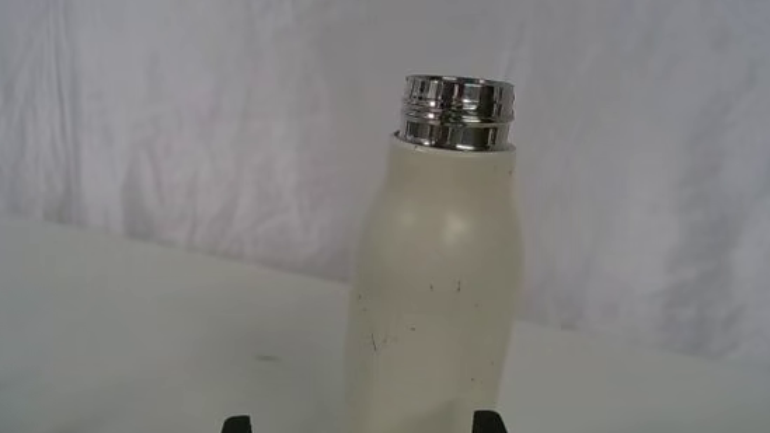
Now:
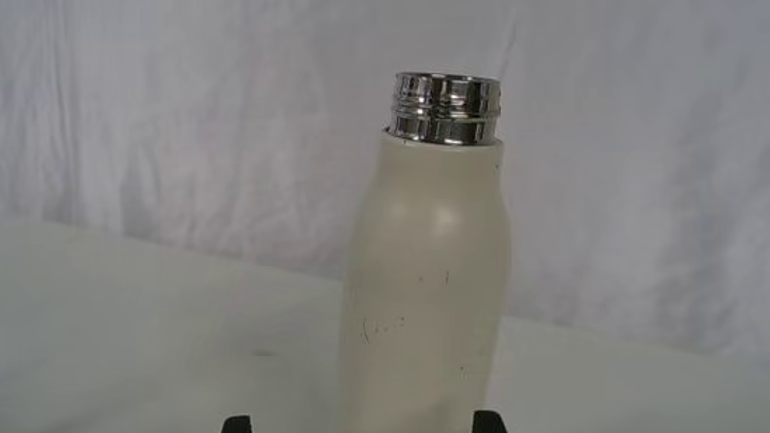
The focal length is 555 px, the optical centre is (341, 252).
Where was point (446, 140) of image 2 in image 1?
[458, 146]
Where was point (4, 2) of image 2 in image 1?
[5, 0]
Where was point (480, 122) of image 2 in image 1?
[493, 127]
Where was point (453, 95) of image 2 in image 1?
[465, 100]
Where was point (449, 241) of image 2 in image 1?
[461, 249]
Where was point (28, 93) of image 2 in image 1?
[28, 92]
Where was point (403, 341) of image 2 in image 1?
[412, 351]
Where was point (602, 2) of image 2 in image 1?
[609, 3]
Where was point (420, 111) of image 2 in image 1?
[430, 115]
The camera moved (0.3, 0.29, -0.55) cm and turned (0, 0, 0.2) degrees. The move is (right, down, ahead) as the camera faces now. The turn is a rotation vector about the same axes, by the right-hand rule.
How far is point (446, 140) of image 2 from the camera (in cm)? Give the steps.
Match in image 1: (458, 146)
Lens distortion: small
With the camera's turn undone = (458, 146) rotated by (0, 0, -0.2) degrees = (458, 146)
Shift in x = 458 - 446 = 12 px
Pixels from centre = 458 - 341 = 117 px
Depth = (focal length · move right - pixels from centre · move ahead) / shift = (555 · 0.3 - 117 · (-0.55)) / 12 = (166.5 - (-64.35)) / 12 = 230.85 / 12 = 19.2 cm
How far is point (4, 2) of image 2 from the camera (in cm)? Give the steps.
Match in image 1: (5, 0)
Lens distortion: small
With the camera's turn undone = (5, 0) rotated by (0, 0, -0.2) degrees = (4, 1)
Shift in y = 1 - 2 = -1 px, too small to triangulate
Estimated depth ≈ 68.9 cm
